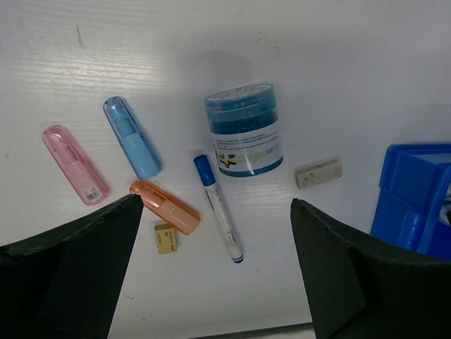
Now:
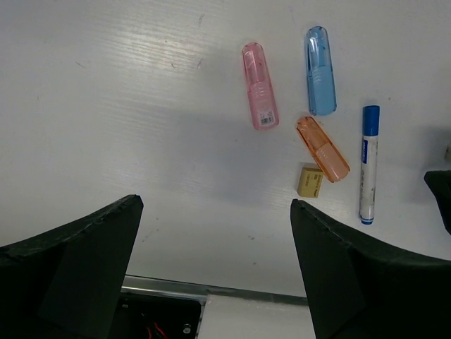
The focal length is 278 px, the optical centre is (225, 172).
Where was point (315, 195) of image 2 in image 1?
[173, 250]
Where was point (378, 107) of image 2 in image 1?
[204, 157]
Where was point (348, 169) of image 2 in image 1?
[198, 219]
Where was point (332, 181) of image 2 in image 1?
[186, 233]
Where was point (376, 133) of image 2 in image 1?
[213, 181]
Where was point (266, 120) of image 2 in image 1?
[92, 196]
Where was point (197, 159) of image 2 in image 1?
hidden
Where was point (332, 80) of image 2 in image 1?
[146, 144]
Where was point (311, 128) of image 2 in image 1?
[145, 191]
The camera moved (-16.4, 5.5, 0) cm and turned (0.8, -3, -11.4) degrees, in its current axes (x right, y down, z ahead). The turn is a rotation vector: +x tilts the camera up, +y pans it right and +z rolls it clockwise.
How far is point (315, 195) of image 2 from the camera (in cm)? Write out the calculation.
In image 1: (173, 250)
Lens distortion: small
Without the rotation = (173, 250) rotated by (-0.8, 3, 11.4) degrees = (173, 243)
Parallax in x = 173 - 315 = -142 px
Pixels from centre = 173 - 225 = -52 px
Depth = (focal length · move right - pixels from centre · move ahead) / parallax = (278 · (-16.4) - (-52) · 0) / (-142) = (-4559.2 - 0) / (-142) = -4559.2 / (-142) = 32.1 cm
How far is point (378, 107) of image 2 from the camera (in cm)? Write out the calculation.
In image 1: (204, 157)
Lens distortion: small
Without the rotation = (204, 157) rotated by (-0.8, 3, 11.4) degrees = (221, 158)
Parallax in x = 221 - 378 = -157 px
Pixels from centre = 221 - 225 = -4 px
Depth = (focal length · move right - pixels from centre · move ahead) / parallax = (278 · (-16.4) - (-4) · 0) / (-157) = (-4559.2 - 0) / (-157) = -4559.2 / (-157) = 29.0 cm
